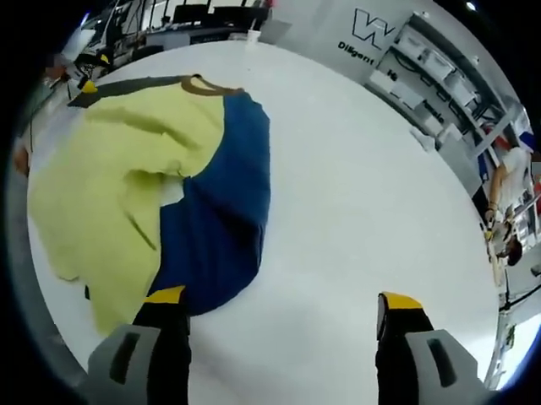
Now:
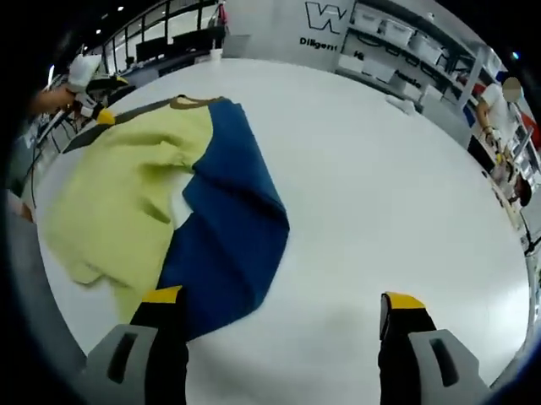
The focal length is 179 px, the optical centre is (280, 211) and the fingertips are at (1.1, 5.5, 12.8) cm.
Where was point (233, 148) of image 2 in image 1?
[242, 166]
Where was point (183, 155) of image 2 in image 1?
[181, 164]
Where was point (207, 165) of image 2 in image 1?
[208, 182]
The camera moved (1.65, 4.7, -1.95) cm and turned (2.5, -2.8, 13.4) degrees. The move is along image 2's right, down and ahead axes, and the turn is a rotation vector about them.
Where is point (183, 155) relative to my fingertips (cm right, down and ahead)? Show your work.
Same point in image 1: (181, 164)
Lens distortion: too large to triangulate
Depth by eye ≈ 18.9 cm
Right of the camera ≈ -11.9 cm
Down from the camera ≈ -6.8 cm
Offset = (right, down, depth) − fingertips = (-11.9, -6.8, 18.9) − (1.1, 5.5, 12.8) = (-13.0, -12.3, 6.1) cm
Would the fingertips close on that exact spot? no
